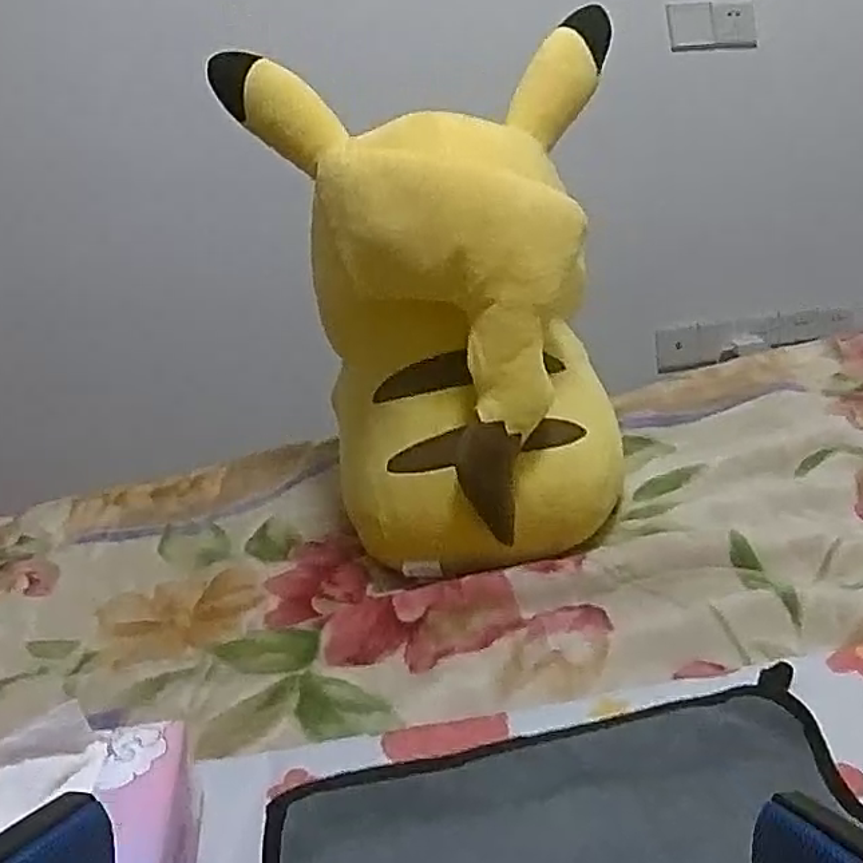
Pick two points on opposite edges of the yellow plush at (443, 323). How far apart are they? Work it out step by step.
Real size ≈ 36.7 cm
Edge pixels: (417, 113), (475, 569)
Apparent size = √((475 - 417)² + (569 - 113)²) = 460 px
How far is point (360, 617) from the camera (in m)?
0.75
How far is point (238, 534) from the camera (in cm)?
93.3
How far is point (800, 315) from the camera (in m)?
1.85
